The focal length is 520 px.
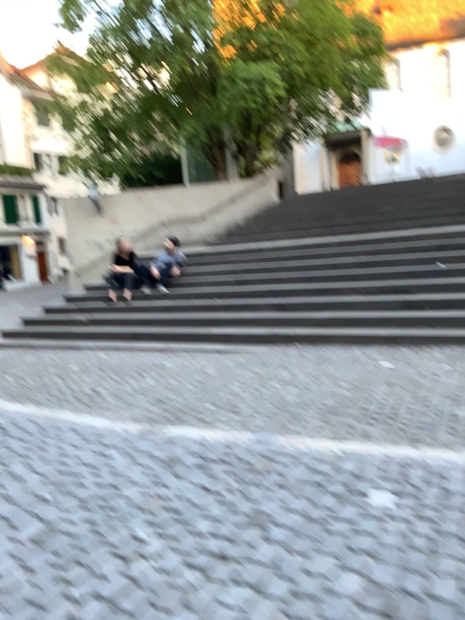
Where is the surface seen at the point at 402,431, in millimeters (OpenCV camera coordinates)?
(1193, 894, 3604)

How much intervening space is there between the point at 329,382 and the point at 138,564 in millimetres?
2929

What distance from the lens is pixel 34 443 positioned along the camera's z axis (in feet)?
12.7

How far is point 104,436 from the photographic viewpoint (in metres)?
3.81

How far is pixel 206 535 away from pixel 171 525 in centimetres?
20

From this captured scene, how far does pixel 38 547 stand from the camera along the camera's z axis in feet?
8.02

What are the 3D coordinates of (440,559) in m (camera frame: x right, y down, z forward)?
(0.85, 1.04, 2.09)

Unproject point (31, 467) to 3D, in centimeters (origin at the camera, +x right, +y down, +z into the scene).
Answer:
(-134, 110, 344)

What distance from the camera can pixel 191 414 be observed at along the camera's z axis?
416 centimetres

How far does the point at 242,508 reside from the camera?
2582 millimetres

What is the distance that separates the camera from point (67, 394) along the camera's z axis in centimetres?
476

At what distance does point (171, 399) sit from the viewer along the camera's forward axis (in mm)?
4500

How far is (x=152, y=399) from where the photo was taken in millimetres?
4523

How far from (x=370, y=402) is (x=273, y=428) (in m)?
0.98

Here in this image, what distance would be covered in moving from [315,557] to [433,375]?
2798mm

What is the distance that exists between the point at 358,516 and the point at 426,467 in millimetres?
716

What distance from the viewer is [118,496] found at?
284cm
